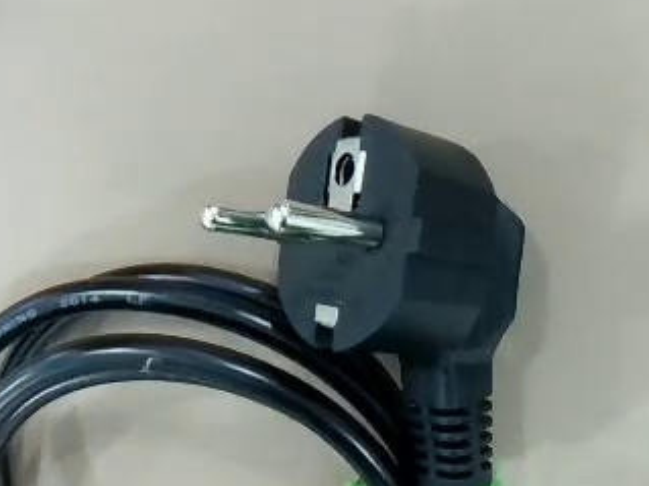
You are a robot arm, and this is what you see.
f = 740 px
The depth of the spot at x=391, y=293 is 107 mm.
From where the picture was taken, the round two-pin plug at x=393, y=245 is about 107 mm away.
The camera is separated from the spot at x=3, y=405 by 142 mm.
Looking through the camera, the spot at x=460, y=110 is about 139 mm away.
